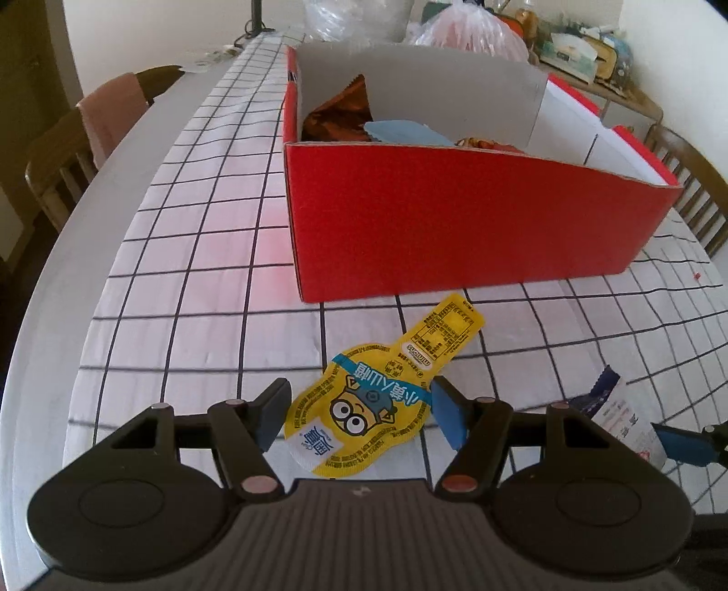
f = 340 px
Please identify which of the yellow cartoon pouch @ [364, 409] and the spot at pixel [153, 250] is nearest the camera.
The closer one is the yellow cartoon pouch @ [364, 409].
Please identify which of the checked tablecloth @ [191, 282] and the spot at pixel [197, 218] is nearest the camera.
The closer one is the checked tablecloth @ [191, 282].
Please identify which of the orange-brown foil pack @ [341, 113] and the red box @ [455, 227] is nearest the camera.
The closer one is the red box.
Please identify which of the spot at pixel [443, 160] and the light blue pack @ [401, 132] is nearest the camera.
The closer one is the spot at pixel [443, 160].
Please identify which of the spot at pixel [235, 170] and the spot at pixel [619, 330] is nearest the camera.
The closer one is the spot at pixel [619, 330].
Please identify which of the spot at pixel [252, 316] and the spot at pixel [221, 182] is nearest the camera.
The closer one is the spot at pixel [252, 316].
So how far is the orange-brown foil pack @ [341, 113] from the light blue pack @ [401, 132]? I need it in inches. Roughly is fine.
Around 3 in.
